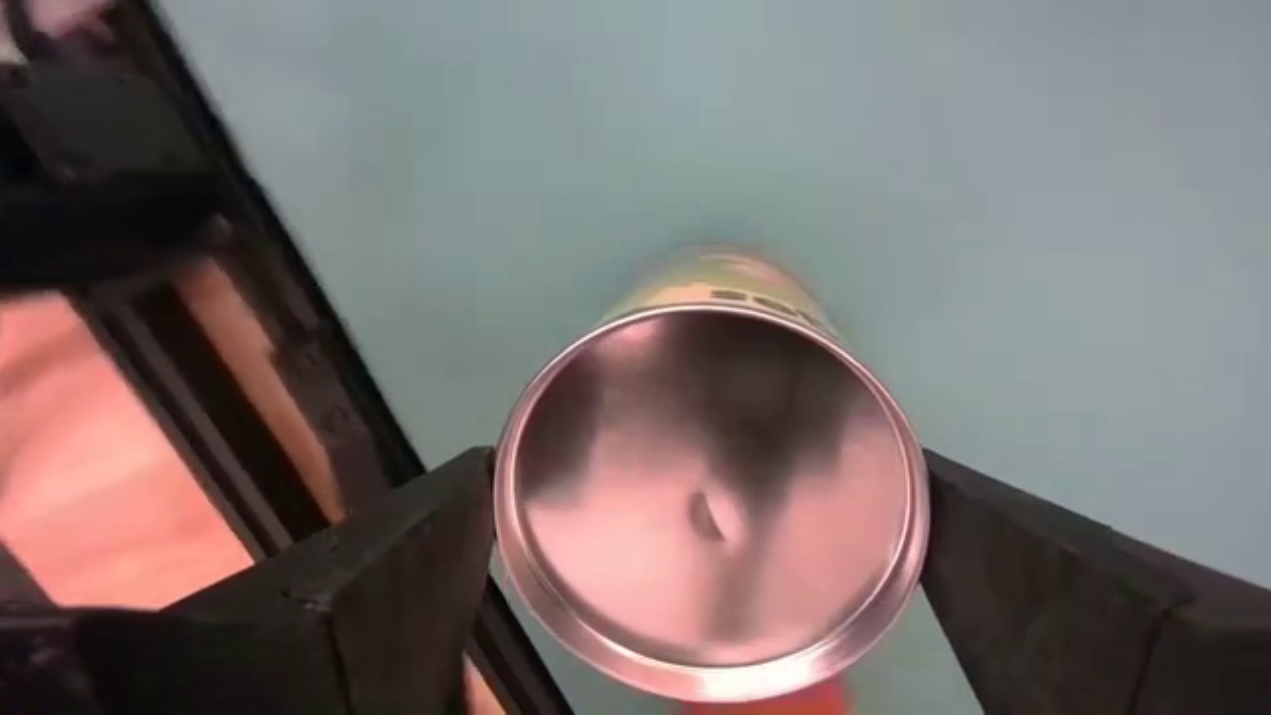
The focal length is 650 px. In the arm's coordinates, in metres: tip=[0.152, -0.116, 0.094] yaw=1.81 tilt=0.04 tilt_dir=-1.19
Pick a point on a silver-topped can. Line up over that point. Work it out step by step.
Silver-topped can: pixel (709, 497)
Going straight down, the gripper lands at: (700, 476)
Error right in the picture ≈ 0.001 m
Error up in the picture ≈ -0.001 m
Picture right, in the arm's axes = (cos(yaw), sin(yaw)) = (cos(1.81), sin(1.81)) = (-0.237, 0.972)
Picture up, in the arm's axes = (-sin(yaw), cos(yaw)) = (-0.972, -0.237)
Move = error right × picture right + error up × picture up = 0.001 × (-0.237, 0.972) + (-0.001) × (-0.972, -0.237) = (0.001, 0.001) m
New position = tip + move = (0.152, -0.116) + (0.001, 0.001) = (0.153, -0.115) m
Length of the move = √(0.001² + 0.001²) = 0.001 m
Lined up to begin with (within 0.02 m)? 0.001 < 0.02, so yes
